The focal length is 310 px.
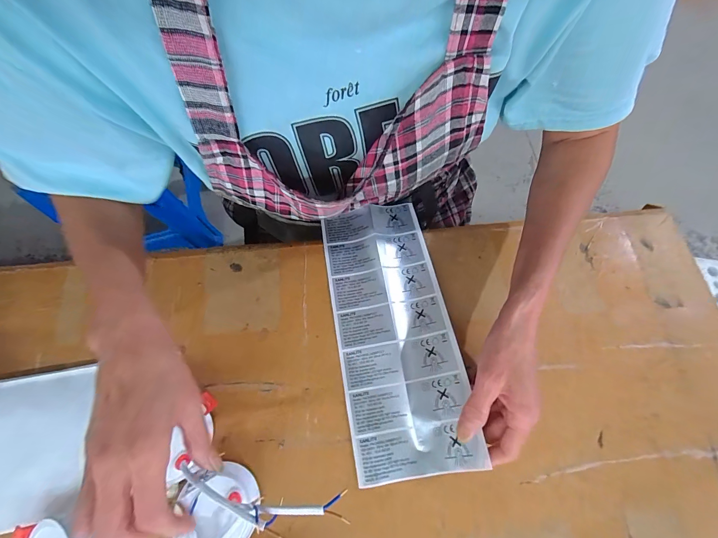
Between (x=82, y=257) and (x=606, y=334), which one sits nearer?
(x=82, y=257)

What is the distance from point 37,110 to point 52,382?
0.26 meters

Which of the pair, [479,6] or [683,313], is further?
[683,313]

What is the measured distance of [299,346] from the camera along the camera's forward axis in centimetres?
33.8

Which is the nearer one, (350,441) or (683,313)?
(350,441)

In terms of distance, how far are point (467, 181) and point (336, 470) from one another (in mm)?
440

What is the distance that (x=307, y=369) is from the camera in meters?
0.33

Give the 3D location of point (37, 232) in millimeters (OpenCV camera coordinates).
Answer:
(-1341, -153, 1283)

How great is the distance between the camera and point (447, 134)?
246 mm

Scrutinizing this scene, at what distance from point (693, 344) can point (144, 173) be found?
59.7 cm

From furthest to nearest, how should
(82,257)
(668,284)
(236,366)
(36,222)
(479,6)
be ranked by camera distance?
(36,222), (668,284), (236,366), (82,257), (479,6)

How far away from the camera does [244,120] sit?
20.6 cm

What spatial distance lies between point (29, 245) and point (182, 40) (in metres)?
1.67

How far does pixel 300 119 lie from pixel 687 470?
0.49 m

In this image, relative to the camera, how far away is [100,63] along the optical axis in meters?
0.17

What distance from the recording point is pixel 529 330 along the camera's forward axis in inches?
10.65

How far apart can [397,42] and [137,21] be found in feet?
0.47

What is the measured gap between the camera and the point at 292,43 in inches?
7.31

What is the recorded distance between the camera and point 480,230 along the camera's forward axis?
0.39 metres

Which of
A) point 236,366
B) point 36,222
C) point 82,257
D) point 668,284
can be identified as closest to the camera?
point 82,257

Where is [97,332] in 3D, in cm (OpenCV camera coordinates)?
(-19.6, 4.8, 23.2)

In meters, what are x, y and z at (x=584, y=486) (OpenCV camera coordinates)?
(0.221, 0.214, 0.302)

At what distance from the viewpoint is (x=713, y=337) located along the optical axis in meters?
0.35
